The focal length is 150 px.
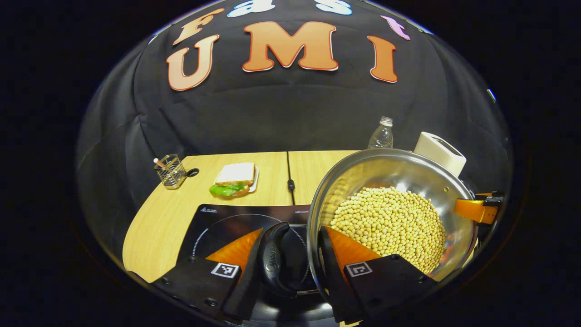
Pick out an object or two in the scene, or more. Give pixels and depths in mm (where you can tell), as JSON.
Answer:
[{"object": "round stainless steel pot", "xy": [395, 204], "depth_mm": 172}, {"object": "black glass induction cooktop", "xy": [240, 222]}, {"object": "wooden tabletop", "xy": [181, 208], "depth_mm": 322}]

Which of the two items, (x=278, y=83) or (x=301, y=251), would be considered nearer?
(x=301, y=251)

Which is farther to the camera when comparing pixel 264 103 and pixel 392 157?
pixel 264 103

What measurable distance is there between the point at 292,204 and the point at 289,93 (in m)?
0.43

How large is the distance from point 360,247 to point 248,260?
8.1 centimetres

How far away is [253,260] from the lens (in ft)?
0.24

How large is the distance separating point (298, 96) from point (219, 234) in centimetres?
53.3

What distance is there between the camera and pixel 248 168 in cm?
42.5

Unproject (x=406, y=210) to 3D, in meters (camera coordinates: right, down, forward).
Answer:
(0.178, 0.080, 0.159)

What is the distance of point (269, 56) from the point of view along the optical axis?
0.37 metres

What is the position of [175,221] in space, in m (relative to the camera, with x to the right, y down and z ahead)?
(-0.317, 0.179, 0.277)

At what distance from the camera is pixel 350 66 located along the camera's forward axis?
0.39 m

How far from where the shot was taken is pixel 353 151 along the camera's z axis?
60.4 centimetres

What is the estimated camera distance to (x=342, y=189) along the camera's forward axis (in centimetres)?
18.2

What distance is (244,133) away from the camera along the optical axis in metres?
0.59

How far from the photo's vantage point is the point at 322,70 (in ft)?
1.33

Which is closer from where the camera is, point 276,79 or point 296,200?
point 296,200

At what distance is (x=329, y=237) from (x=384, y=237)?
0.10 metres
